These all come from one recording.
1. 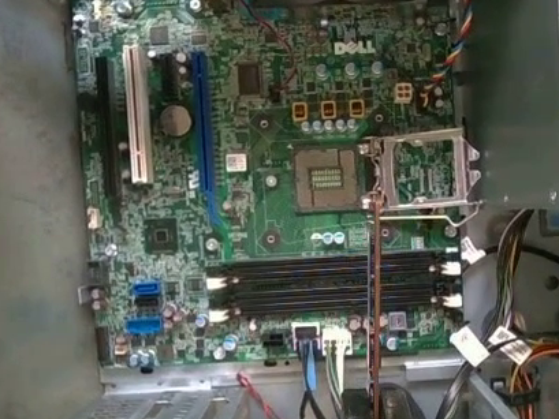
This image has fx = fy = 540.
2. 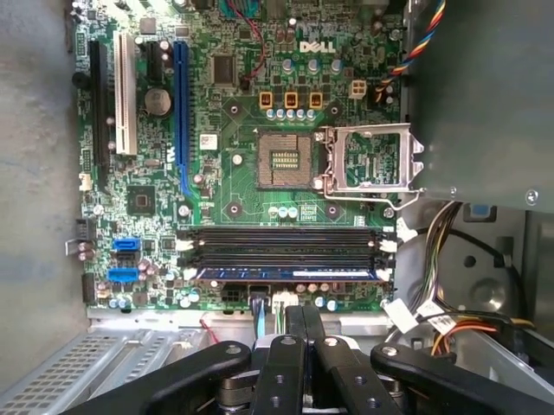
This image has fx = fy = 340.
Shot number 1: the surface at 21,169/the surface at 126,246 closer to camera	the surface at 21,169
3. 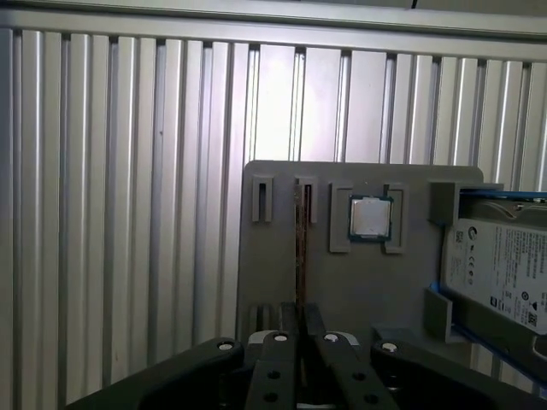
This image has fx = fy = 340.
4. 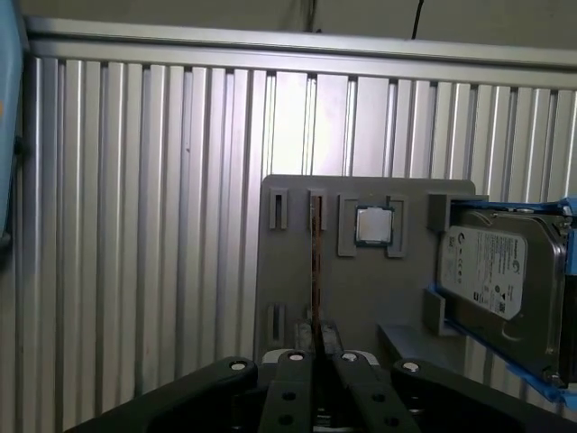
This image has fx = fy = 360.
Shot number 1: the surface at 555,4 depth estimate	20.8 cm
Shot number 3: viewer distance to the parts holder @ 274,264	29.0 cm
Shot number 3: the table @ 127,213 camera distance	29.3 cm
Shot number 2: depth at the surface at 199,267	25.7 cm
